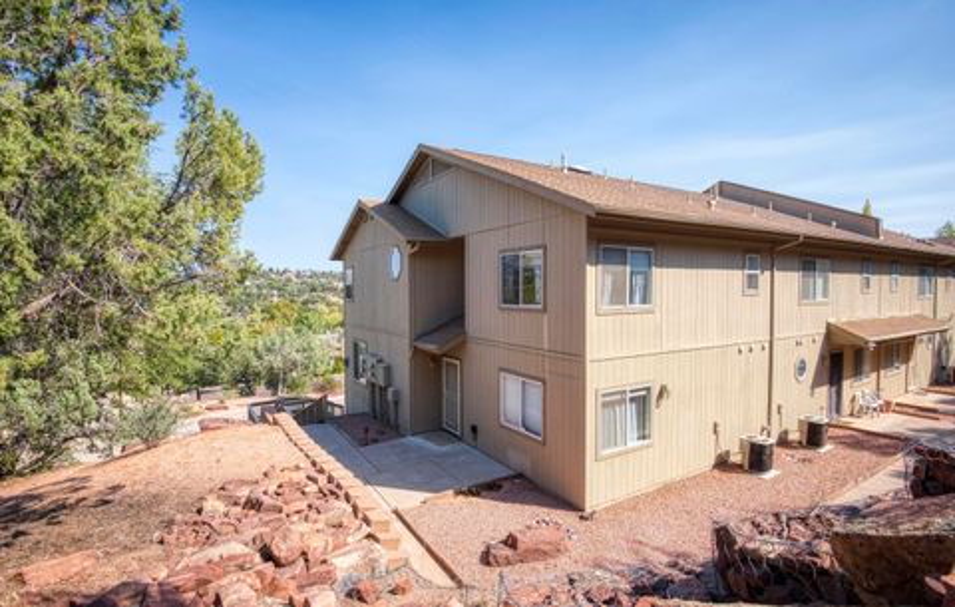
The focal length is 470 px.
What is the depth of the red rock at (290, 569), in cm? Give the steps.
Endpoints: (276, 572), (304, 562)
Real span ≈ 39.3 cm
Span in pixels = √((304 − 276)² + (572 − 562)²) = 30 px
Distance from the camera = focal length × real span ÷ span in pixels = 470 × 39.3 ÷ 30 = 615.7 cm
